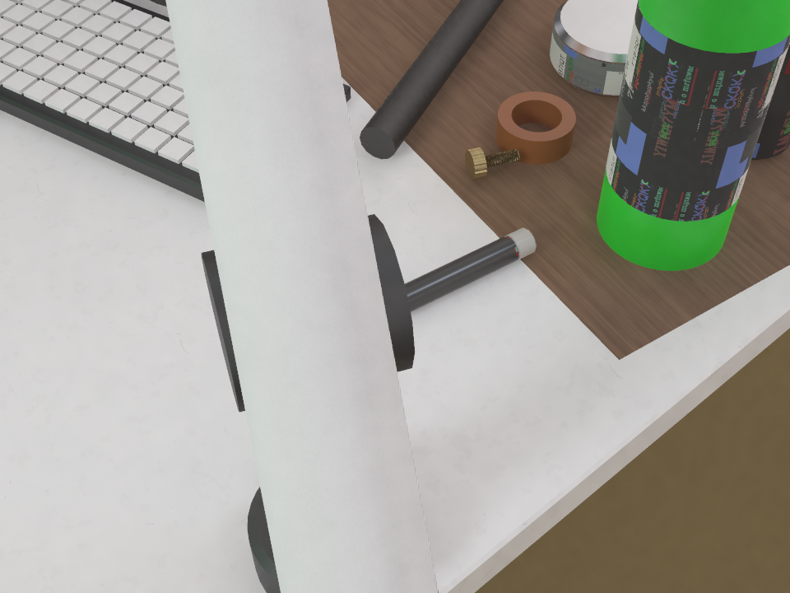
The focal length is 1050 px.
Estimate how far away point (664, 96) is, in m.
0.518
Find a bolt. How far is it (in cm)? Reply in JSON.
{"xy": [483, 161], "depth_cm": 63.9}
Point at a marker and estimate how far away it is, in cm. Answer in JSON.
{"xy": [469, 268], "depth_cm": 58.4}
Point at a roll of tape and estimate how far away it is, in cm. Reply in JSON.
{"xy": [540, 114], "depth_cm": 68.1}
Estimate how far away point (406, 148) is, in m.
0.673
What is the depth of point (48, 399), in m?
0.545
